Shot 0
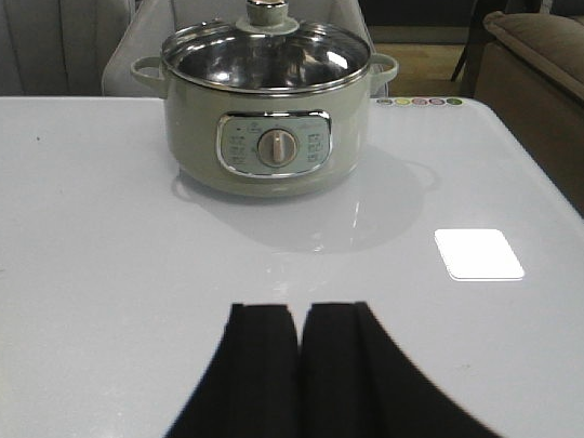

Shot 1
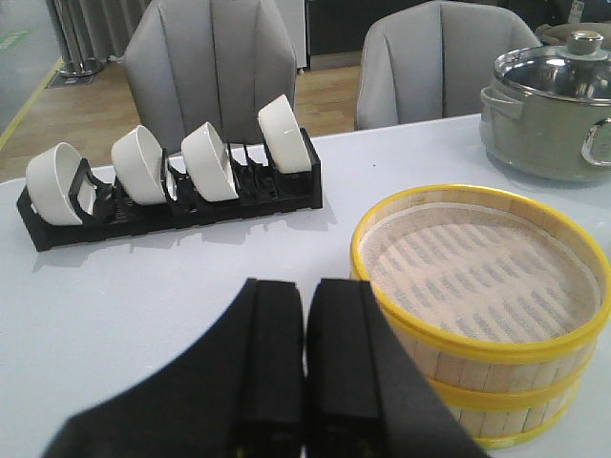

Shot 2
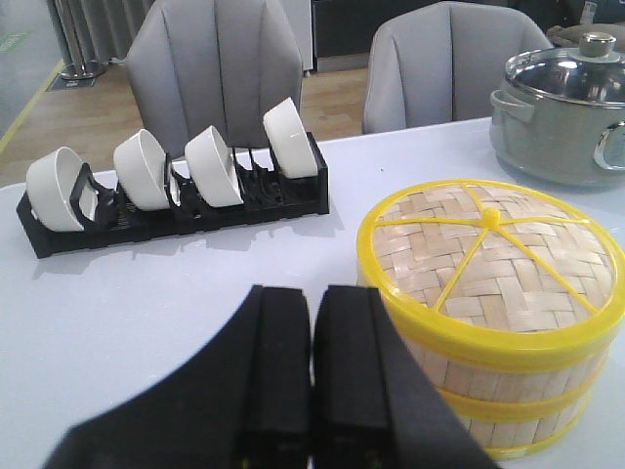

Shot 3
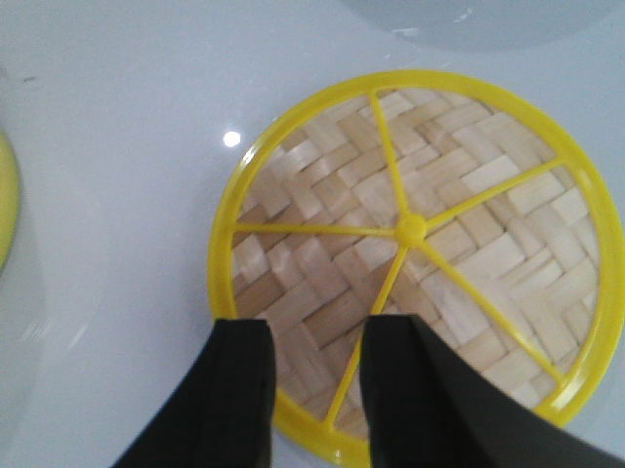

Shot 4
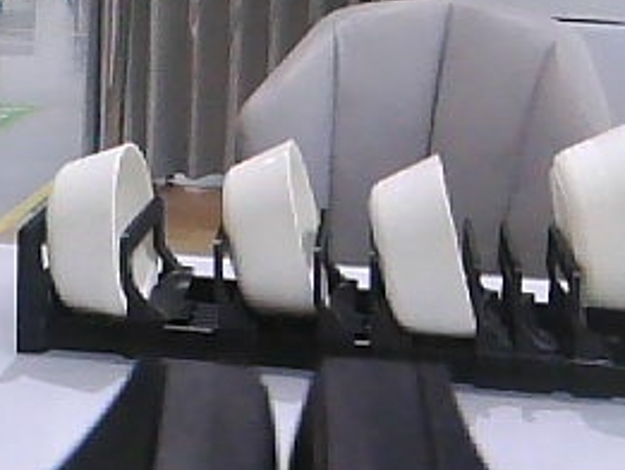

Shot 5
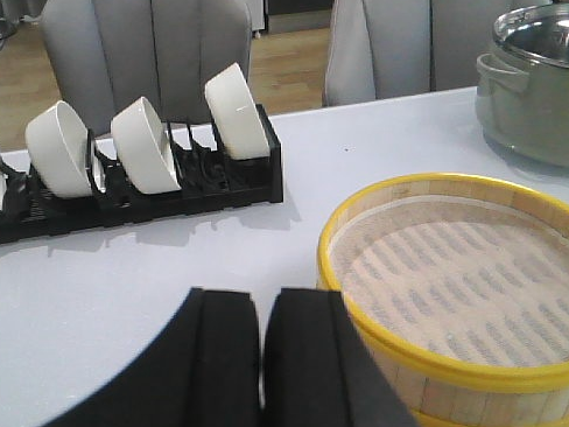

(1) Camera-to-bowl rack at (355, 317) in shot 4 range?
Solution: 76.1 cm
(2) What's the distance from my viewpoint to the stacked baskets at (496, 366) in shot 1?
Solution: 33.9 cm
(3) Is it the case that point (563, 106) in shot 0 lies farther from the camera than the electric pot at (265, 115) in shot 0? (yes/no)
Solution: yes
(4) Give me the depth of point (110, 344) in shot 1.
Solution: 51.0 cm
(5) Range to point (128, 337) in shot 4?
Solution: 72.2 cm
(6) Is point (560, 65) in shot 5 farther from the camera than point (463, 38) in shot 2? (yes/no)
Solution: no
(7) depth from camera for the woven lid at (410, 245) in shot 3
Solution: 23.6 cm
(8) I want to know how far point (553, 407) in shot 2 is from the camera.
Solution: 37.2 cm
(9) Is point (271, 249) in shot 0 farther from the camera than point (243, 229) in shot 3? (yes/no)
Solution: yes
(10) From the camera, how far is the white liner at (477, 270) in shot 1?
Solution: 44.6 cm
